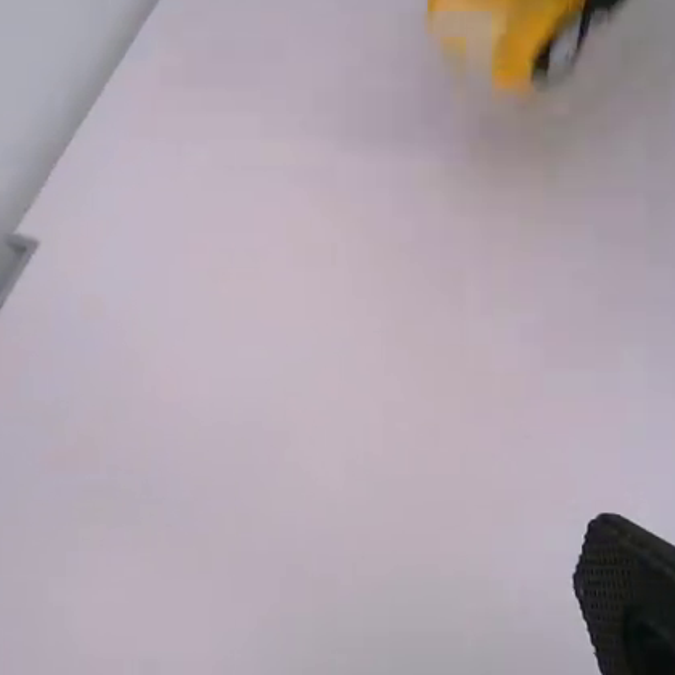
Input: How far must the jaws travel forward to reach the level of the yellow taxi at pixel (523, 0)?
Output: Around 18.2 centimeters to go.
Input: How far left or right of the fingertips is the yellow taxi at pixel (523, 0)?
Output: Just about 8.9 centimeters to the right.
